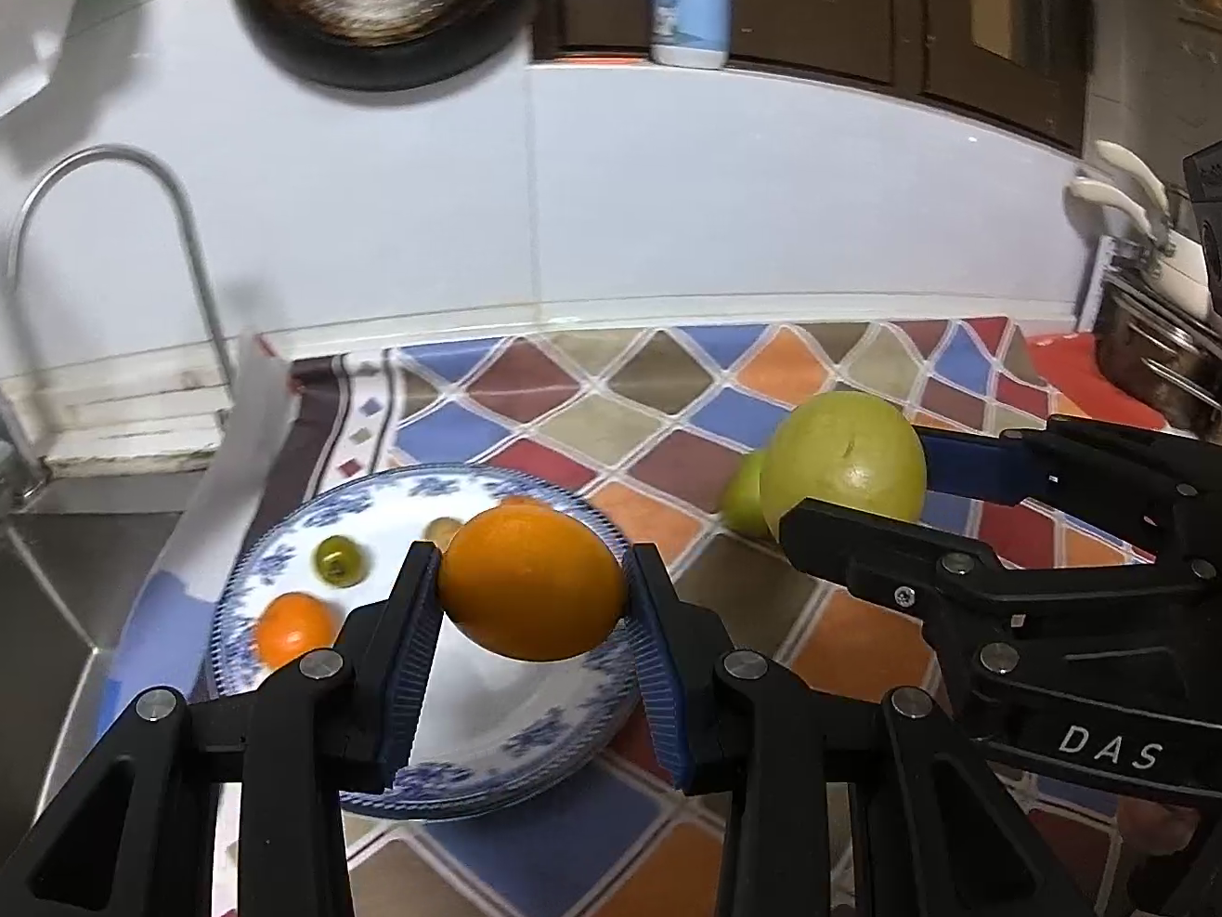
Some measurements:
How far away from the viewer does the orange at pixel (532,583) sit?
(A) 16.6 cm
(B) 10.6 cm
B
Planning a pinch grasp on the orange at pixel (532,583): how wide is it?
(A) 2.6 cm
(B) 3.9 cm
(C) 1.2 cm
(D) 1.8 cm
B
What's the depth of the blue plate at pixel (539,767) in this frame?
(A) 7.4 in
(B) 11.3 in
A
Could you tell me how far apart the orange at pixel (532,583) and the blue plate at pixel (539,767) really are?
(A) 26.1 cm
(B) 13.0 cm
B
